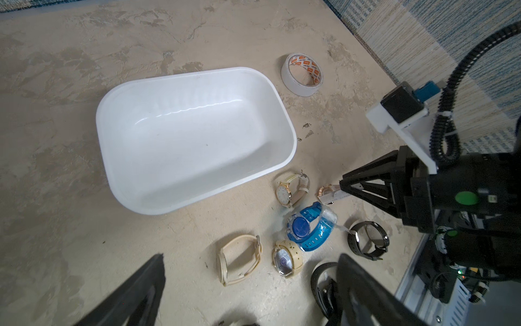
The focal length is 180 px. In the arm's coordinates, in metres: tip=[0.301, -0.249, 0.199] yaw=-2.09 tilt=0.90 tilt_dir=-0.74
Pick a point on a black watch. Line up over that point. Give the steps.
Black watch: pixel (380, 247)
Where the gripper would land: (218, 248)
Gap right in the picture ~ 0.272 m
Gap up in the picture ~ -0.001 m
Picture right, in the arm's axes = (cos(yaw), sin(yaw)) = (cos(-2.09), sin(-2.09)) = (-0.496, -0.868)
Picture up, in the arm's axes = (-sin(yaw), cos(yaw)) = (0.868, -0.496)
Move = gap right * picture right + gap up * picture up = 0.272 * (-0.496, -0.868) + (-0.001) * (0.868, -0.496) = (-0.136, -0.236) m
Goal = tip + move = (0.301, -0.249) + (-0.136, -0.236) = (0.165, -0.485) m
Distance to move = sqrt((-0.136)**2 + (-0.236)**2) = 0.272 m
Lined up before the move (within 0.02 m)? 0.272 >= 0.02, so no
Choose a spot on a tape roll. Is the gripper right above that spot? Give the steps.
Tape roll: pixel (297, 59)
Where the gripper would land: (218, 248)
Gap right in the picture ~ 0.147 m
Gap up in the picture ~ 0.355 m
Picture right, in the arm's axes = (cos(yaw), sin(yaw)) = (cos(-2.09), sin(-2.09)) = (-0.496, -0.868)
Picture up, in the arm's axes = (-sin(yaw), cos(yaw)) = (0.868, -0.496)
Move = gap right * picture right + gap up * picture up = 0.147 * (-0.496, -0.868) + 0.355 * (0.868, -0.496) = (0.235, -0.304) m
Goal = tip + move = (0.301, -0.249) + (0.235, -0.304) = (0.536, -0.553) m
Distance to move = sqrt(0.235**2 + (-0.304)**2) = 0.384 m
Lined up (within 0.02 m)? 0.384 >= 0.02, so no
